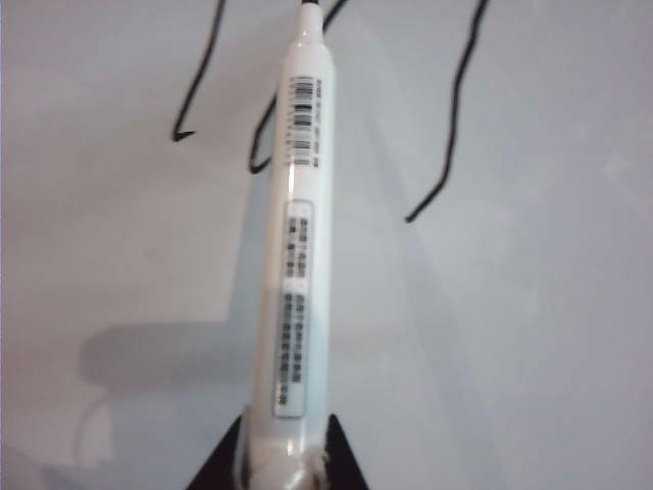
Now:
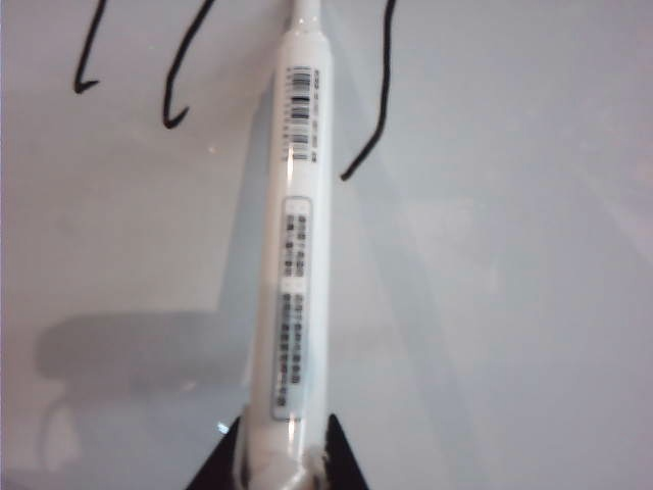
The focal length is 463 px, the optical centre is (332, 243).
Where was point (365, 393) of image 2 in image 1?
[418, 417]
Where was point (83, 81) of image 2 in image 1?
[180, 131]
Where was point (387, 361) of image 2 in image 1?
[440, 388]
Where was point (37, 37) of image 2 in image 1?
[145, 93]
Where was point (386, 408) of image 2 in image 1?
[437, 432]
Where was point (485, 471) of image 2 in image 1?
out of view
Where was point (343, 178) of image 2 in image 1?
[407, 220]
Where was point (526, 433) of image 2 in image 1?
[574, 463]
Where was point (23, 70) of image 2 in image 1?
[131, 121]
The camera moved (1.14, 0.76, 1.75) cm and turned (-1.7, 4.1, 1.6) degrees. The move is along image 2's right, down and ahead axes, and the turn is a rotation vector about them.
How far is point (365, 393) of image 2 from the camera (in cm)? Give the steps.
Match in image 1: (418, 417)
Lens distortion: small
With the camera's turn undone = (418, 417) rotated by (1.7, -4.1, -1.6) degrees = (388, 398)
Shift in x = 388 - 365 = 23 px
Pixels from centre = 388 - 332 = 56 px
Depth = (focal length × move right - pixels from centre × move ahead) / shift = (463 × 1.14 - 56 × 1.75) / 23 = (527.82 - 98) / 23 = 429.82 / 23 = 18.7 cm
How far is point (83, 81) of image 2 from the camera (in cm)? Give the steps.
Match in image 1: (180, 131)
Lens distortion: small
With the camera's turn undone = (180, 131) rotated by (1.7, -4.1, -1.6) degrees = (138, 118)
Shift in x = 138 - 83 = 55 px
Pixels from centre = 138 - 332 = -194 px
Depth = (focal length × move right - pixels from centre × move ahead) / shift = (463 × 1.14 - (-194) × 1.75) / 55 = (527.82 - (-339.5)) / 55 = 867.32 / 55 = 15.8 cm
